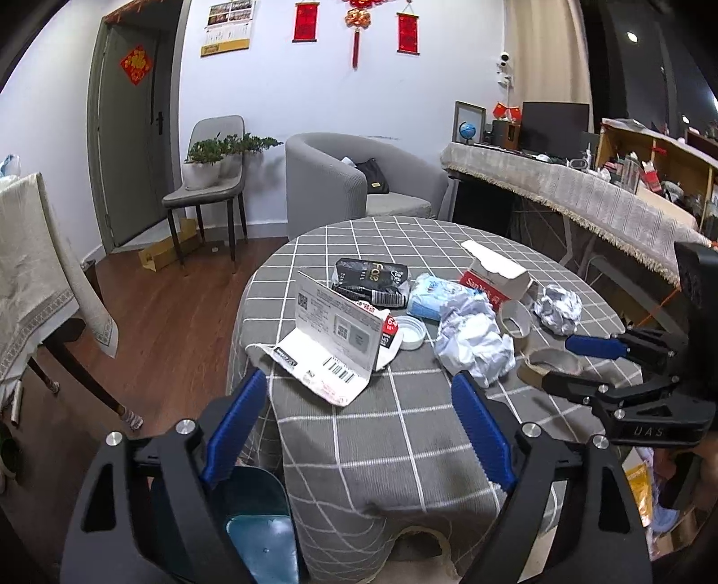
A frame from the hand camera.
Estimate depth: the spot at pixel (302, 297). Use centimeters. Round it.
19 centimeters
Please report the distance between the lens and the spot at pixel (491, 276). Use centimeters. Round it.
28 centimeters
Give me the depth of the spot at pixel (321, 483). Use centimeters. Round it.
14 centimeters
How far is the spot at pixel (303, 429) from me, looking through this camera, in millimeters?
147 millimeters
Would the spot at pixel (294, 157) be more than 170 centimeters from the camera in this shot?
no
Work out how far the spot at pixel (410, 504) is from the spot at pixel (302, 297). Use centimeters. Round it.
15 centimeters
